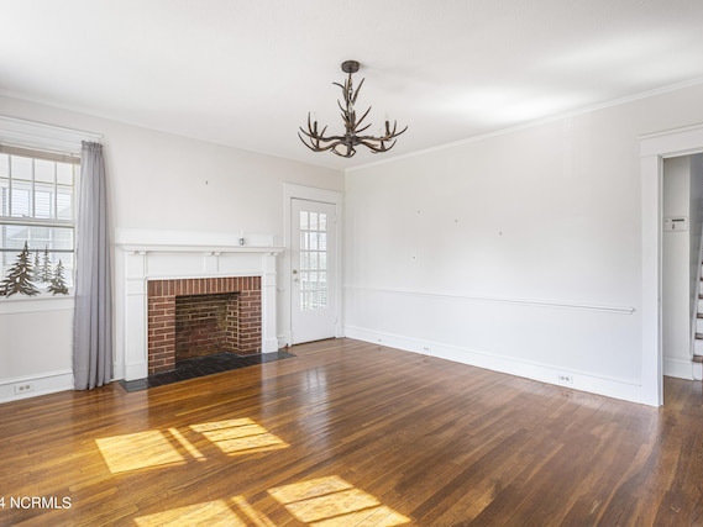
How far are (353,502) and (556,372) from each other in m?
2.86

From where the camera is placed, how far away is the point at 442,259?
504 cm

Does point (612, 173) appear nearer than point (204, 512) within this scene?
No

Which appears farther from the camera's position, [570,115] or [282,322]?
[282,322]

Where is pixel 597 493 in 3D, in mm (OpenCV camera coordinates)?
(1389, 1297, 2174)

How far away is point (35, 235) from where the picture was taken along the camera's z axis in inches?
145

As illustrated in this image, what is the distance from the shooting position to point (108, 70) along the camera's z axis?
10.2 feet

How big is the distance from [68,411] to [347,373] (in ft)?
8.52

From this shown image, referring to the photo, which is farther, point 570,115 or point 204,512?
point 570,115

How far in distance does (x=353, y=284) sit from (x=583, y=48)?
4.30 metres

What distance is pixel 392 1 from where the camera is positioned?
7.37ft

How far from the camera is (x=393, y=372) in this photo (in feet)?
14.6

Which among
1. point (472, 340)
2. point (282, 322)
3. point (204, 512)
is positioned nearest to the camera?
point (204, 512)

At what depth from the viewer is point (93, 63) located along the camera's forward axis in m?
3.00

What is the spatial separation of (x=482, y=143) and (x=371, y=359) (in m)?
2.99

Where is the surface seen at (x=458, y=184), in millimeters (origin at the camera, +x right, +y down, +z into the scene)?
(1349, -990, 4844)

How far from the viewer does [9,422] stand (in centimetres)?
310

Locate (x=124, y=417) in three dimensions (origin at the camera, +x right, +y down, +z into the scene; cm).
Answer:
(-186, 126, 319)

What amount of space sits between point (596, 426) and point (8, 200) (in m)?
5.40

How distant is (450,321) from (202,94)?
3.76 metres

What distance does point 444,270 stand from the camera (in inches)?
198

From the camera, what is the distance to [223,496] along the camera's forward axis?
7.08 ft

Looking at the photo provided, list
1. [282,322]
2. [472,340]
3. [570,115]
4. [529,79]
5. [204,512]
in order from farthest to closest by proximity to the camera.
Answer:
[282,322]
[472,340]
[570,115]
[529,79]
[204,512]
